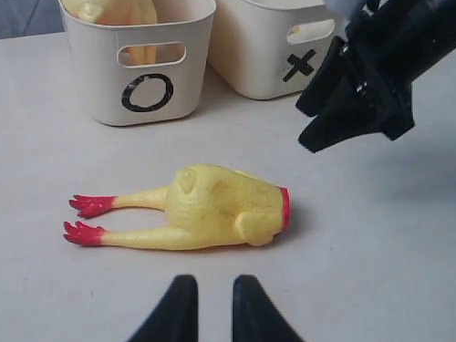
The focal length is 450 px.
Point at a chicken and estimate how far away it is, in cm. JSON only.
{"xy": [216, 206], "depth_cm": 43.4}
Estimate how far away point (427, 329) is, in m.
0.428
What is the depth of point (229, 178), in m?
0.443
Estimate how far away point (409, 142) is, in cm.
63.2
